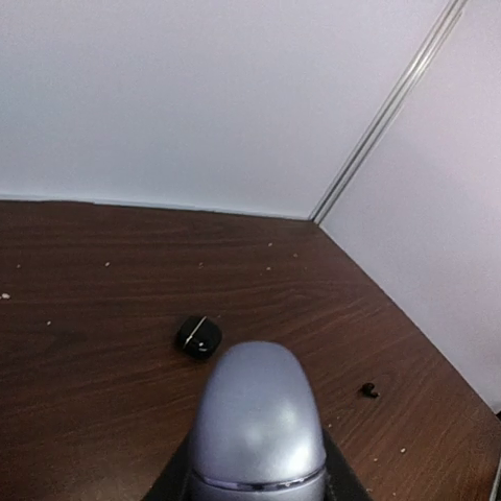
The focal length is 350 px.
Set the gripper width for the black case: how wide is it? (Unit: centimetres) 4.4 cm
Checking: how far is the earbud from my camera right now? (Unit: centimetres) 45.3 cm
